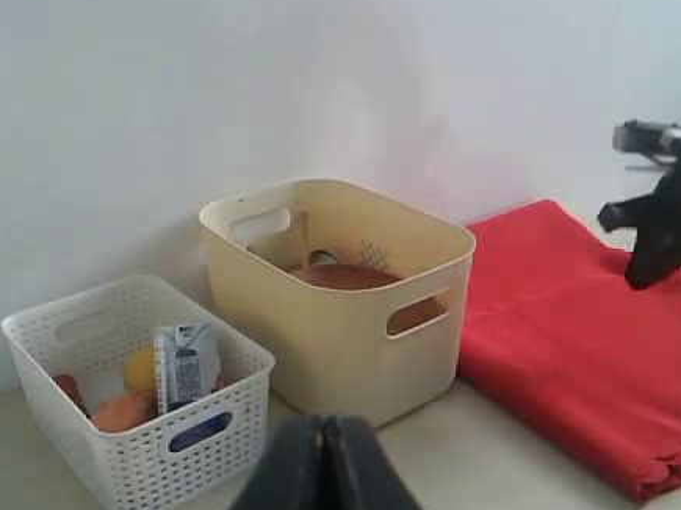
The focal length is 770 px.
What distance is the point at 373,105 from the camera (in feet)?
2.669

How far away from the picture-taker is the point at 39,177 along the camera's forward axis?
2.119 ft

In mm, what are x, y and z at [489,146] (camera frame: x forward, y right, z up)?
(935, 179, 131)

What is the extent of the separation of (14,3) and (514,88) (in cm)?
56.2

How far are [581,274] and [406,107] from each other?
0.936 ft

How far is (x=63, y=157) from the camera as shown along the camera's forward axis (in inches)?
25.62

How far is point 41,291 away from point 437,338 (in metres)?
0.353

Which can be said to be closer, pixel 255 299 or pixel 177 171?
pixel 255 299

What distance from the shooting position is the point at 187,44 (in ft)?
2.208

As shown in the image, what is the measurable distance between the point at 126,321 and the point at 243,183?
175 millimetres

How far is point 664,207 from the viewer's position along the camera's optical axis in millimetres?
625

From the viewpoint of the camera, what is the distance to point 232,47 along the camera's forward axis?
2.293 feet

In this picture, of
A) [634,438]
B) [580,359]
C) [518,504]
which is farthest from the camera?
[580,359]

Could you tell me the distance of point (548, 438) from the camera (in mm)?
634

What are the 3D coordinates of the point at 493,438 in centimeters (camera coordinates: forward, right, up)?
(63.5, 12.6, -15.1)

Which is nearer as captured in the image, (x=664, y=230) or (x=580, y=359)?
(x=664, y=230)

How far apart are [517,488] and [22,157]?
472 millimetres

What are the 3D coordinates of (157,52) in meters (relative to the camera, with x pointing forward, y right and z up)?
(0.662, -0.157, 0.174)

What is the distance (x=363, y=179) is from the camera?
33.34 inches

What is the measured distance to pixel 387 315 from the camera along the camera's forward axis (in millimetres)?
588

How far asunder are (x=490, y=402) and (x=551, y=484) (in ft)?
0.350

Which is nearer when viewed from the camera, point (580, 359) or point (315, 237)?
point (580, 359)

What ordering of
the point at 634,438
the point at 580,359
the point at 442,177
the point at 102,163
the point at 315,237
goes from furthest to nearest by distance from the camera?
1. the point at 442,177
2. the point at 315,237
3. the point at 580,359
4. the point at 102,163
5. the point at 634,438
